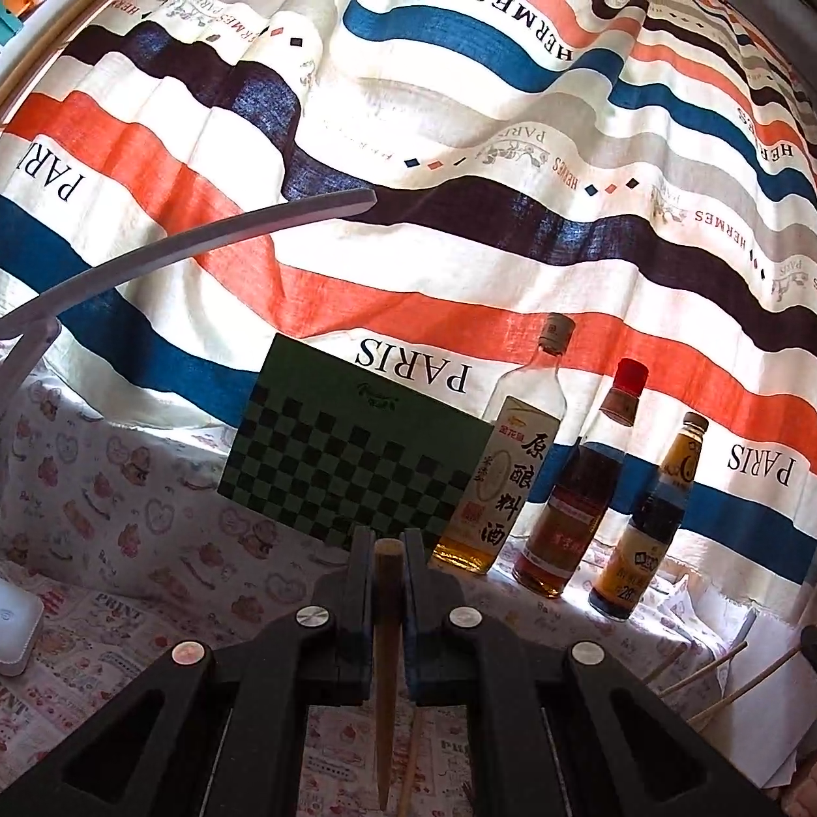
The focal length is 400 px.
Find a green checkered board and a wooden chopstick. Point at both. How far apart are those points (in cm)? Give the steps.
Green checkered board: at (343, 470), depth ≈ 28.7 cm
Wooden chopstick: at (385, 666), depth ≈ 10.3 cm
Difference in the image plane ≈ 5.0 cm
Depth difference = 28.7 − 10.3 = 18.4 cm
Straight-line distance = √(difference in the image plane² + depth difference²) = √(5.0² + 18.4²) = 19.1 cm
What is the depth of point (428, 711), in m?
0.33
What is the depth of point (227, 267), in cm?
30.9
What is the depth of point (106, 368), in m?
0.30
